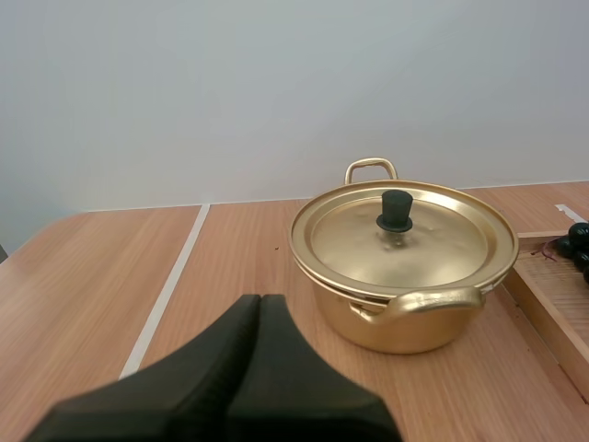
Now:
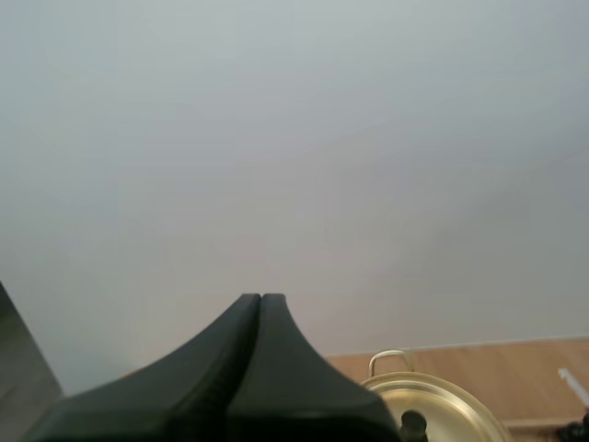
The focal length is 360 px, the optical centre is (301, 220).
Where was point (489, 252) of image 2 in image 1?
[494, 63]
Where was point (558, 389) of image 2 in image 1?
[554, 219]
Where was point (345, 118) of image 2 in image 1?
out of view
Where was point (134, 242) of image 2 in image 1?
[58, 32]
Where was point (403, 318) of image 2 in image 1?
[387, 151]
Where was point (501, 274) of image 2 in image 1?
[504, 95]
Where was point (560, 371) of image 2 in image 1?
[557, 206]
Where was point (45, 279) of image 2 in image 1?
out of view
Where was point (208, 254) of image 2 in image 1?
[155, 54]
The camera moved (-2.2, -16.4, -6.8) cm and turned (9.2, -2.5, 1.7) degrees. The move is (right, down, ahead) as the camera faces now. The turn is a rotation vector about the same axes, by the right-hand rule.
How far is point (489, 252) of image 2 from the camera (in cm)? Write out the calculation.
In image 1: (494, 63)
Lens distortion: small
Corrected for the turn = (494, 63) rotated by (-9.2, 2.5, -1.7) degrees = (499, 119)
Shift in y = 119 - 252 = -133 px
Pixels from centre = 119 - 220 = -101 px
Depth = (focal length * move down - pixels from centre * move ahead) / shift = (360 * (-16.4) - (-101) * (-6.8)) / (-133) = (-5904 - 686.8) / (-133) = -6590.8 / (-133) = 49.6 cm
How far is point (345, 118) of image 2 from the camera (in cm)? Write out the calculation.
In image 1: out of view, so can't triangulate
Depth by eye: about 42.5 cm
